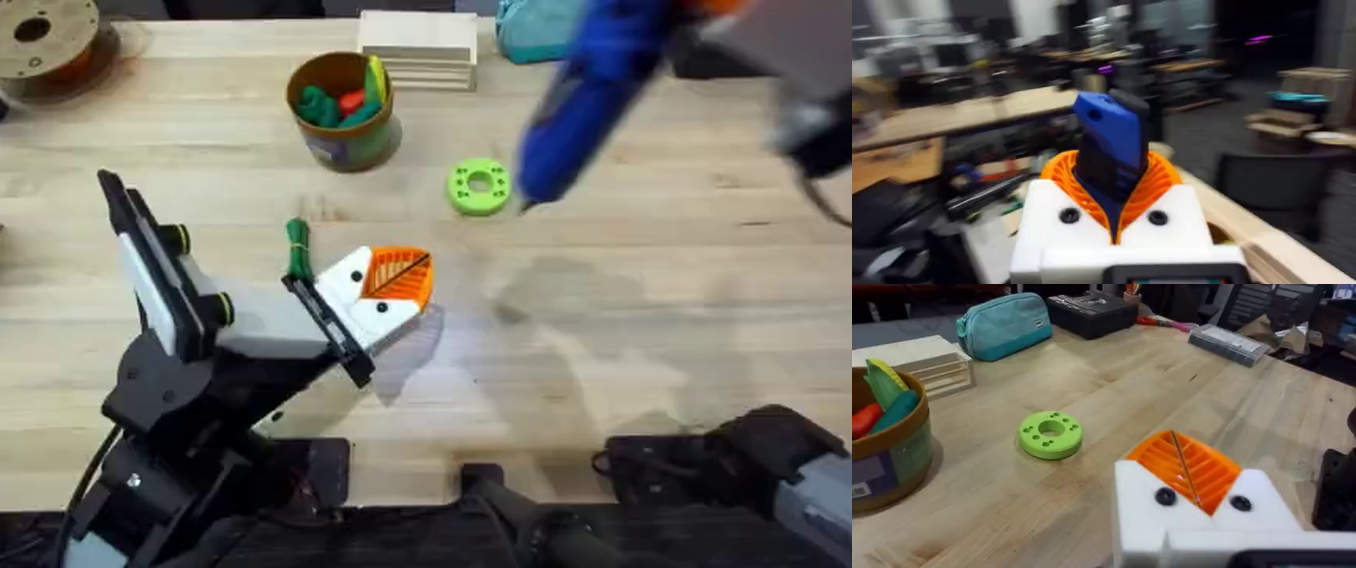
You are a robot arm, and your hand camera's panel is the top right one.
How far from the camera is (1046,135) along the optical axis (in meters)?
2.786

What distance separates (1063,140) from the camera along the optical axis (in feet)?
9.040

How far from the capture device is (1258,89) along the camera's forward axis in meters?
5.029

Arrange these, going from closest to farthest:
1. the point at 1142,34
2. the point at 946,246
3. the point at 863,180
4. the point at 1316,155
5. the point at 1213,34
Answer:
the point at 946,246 < the point at 1316,155 < the point at 863,180 < the point at 1142,34 < the point at 1213,34

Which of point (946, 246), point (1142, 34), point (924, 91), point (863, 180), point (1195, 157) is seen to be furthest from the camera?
point (1142, 34)

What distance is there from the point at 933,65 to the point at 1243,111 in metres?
4.807

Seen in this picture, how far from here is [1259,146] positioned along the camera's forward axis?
2.938m

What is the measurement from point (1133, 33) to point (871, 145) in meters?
3.635

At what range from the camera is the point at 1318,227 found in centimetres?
121.7

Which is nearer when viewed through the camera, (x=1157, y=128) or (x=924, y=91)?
(x=1157, y=128)

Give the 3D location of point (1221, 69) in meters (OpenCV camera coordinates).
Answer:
(1.865, -1.119, 4.699)

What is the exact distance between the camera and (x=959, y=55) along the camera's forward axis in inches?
189.29

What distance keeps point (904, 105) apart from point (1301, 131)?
171.59 inches

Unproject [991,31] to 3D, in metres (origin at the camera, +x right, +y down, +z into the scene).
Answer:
(-2.069, -1.878, 5.115)

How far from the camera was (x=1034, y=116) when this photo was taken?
2.352 m

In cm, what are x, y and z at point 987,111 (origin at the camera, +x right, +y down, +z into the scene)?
(-103.1, -22.3, 246.8)

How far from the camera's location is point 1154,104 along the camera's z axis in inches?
81.79

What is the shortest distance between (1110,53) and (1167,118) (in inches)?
64.87

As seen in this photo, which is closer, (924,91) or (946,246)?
(946,246)

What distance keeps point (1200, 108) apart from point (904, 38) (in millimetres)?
4593

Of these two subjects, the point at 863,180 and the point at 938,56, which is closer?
the point at 863,180

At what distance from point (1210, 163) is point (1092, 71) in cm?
311.7

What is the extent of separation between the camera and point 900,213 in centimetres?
86.7
